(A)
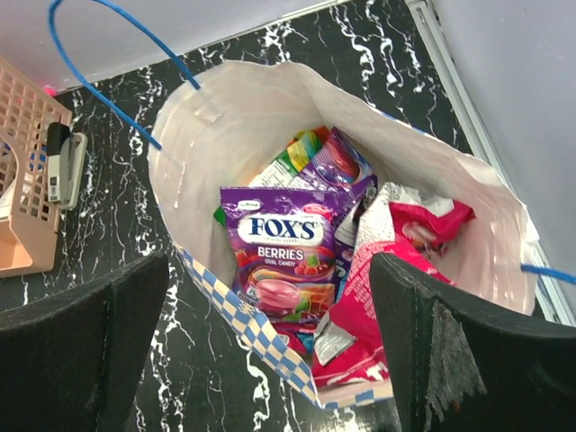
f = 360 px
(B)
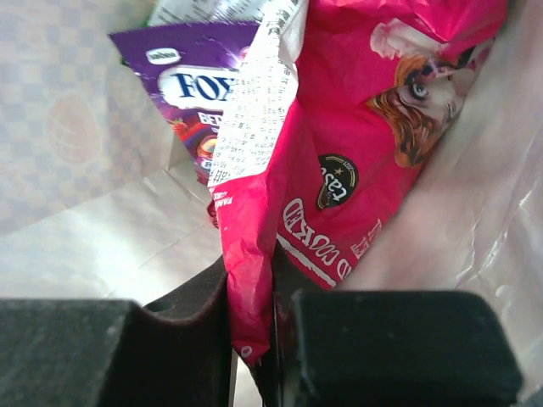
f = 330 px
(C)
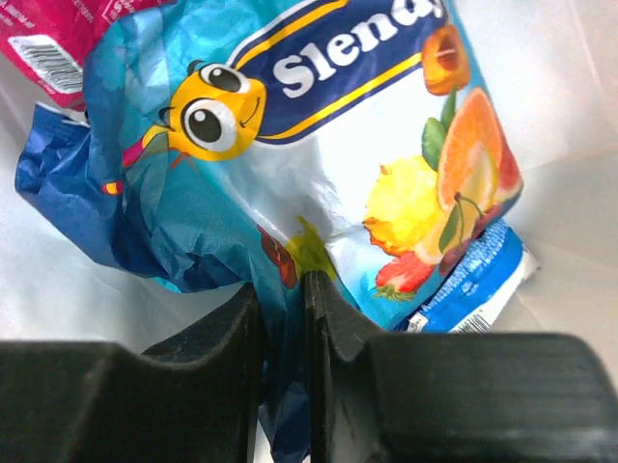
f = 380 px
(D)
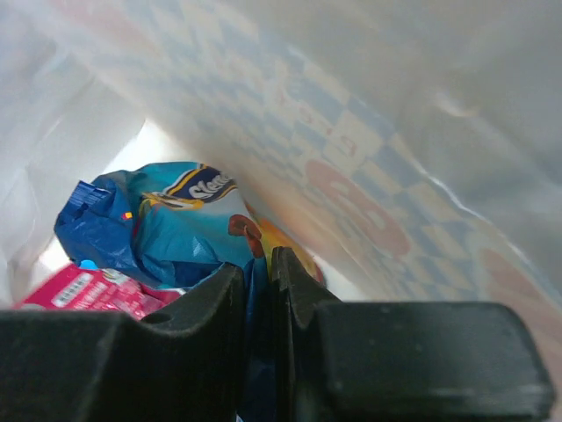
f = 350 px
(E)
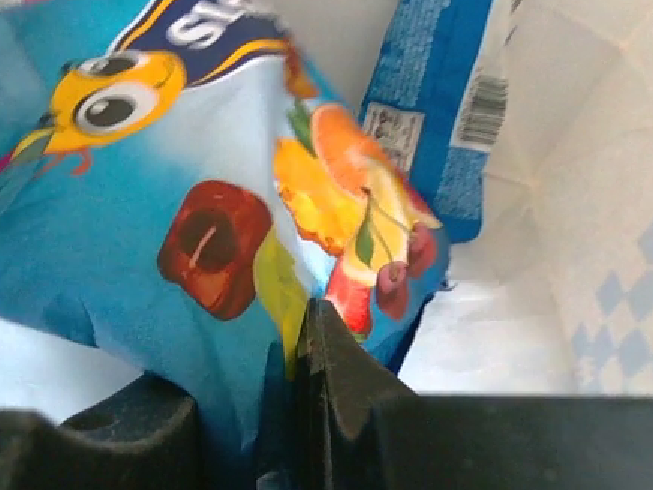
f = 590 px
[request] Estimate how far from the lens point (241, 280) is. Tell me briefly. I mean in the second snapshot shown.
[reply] 9.6 centimetres from the camera.
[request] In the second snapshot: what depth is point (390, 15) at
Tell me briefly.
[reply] It's about 15.0 centimetres away.
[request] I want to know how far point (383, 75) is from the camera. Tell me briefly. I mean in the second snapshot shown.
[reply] I'd estimate 16.8 centimetres.
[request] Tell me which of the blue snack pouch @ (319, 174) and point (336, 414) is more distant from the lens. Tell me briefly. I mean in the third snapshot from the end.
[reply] That's the blue snack pouch @ (319, 174).
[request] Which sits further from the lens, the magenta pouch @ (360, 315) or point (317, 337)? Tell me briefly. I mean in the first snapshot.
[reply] I'd go with point (317, 337).
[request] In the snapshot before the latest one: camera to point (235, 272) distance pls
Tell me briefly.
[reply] 10.7 centimetres.
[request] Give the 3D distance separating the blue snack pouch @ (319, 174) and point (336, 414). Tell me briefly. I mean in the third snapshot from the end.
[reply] It comes to 8.0 centimetres.
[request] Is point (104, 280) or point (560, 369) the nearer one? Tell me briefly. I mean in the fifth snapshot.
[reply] Point (104, 280), by the look of it.
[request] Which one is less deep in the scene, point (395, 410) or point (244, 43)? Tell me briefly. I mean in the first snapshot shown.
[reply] point (395, 410)
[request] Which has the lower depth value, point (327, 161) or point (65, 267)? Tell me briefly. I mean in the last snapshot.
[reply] Point (65, 267) is the nearer one.
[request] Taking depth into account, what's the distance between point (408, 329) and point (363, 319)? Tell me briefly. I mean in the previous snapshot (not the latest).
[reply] My estimate is 0.4 centimetres.
